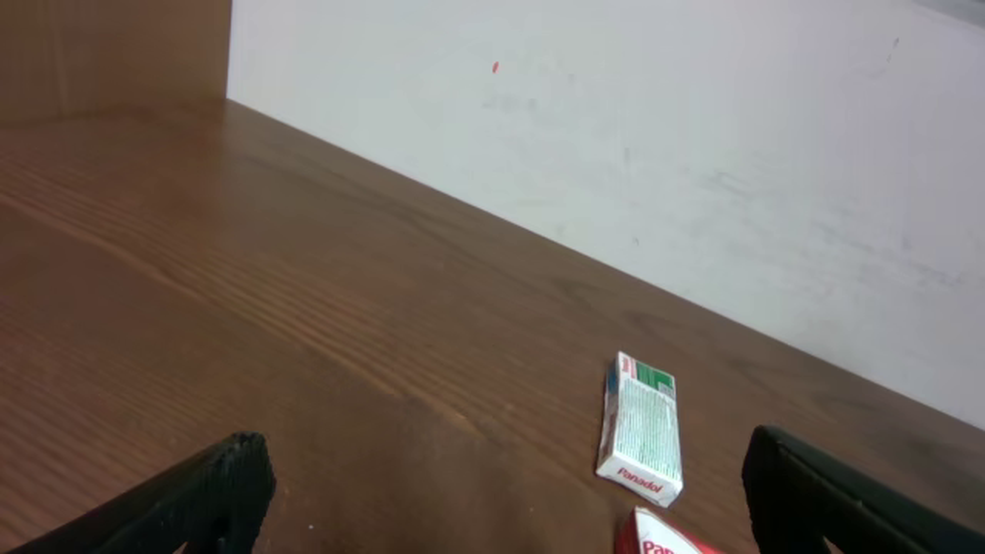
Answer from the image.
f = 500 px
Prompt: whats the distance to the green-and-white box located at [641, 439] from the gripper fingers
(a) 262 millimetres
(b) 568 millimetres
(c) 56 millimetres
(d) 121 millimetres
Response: (a)

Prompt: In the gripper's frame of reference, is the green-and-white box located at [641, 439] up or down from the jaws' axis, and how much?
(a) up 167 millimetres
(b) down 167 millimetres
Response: (b)

